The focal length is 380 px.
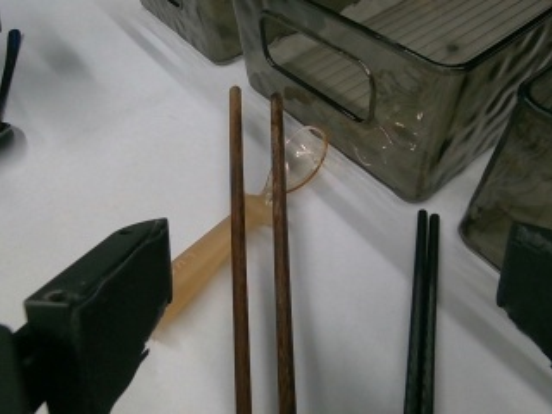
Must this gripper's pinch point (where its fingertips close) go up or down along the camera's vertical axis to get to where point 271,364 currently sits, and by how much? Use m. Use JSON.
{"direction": "down", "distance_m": 0.055}

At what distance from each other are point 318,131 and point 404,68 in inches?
3.22

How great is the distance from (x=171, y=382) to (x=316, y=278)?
0.071m

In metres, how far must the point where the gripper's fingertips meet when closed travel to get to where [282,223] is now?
0.066

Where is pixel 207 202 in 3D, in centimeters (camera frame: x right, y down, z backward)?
(-3.6, -0.2, -20.1)

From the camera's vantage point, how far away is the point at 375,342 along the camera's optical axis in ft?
0.476

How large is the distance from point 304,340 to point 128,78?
238 mm

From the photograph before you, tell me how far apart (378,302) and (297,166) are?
88mm

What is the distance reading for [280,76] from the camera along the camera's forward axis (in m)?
0.218

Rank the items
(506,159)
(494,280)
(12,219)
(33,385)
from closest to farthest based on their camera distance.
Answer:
(33,385) → (506,159) → (494,280) → (12,219)

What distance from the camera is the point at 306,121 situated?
221 millimetres

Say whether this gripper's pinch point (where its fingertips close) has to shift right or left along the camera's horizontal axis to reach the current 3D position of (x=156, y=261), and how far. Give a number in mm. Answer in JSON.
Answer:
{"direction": "left", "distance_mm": 41}

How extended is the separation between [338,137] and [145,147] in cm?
11.9

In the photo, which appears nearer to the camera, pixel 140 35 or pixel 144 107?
pixel 144 107

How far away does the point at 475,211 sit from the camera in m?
0.150

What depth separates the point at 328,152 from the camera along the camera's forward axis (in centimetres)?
21.2

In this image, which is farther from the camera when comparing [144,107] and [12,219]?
[144,107]

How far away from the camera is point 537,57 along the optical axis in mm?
159

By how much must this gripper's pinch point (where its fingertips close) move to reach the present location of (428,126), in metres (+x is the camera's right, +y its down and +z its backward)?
(0.046, -0.039, -0.035)

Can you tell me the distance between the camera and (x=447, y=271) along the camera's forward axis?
0.159m

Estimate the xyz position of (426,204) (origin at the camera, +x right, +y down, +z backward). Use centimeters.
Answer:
(7.5, -0.1, -18.2)

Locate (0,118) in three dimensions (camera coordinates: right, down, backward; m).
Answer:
(-0.193, -0.063, -0.273)

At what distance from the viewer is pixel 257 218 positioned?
18.2cm

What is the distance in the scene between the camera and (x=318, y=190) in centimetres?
19.6

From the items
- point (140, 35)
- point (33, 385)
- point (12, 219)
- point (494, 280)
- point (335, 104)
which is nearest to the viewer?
point (33, 385)

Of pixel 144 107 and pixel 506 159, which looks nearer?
pixel 506 159

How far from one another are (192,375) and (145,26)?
0.305 metres
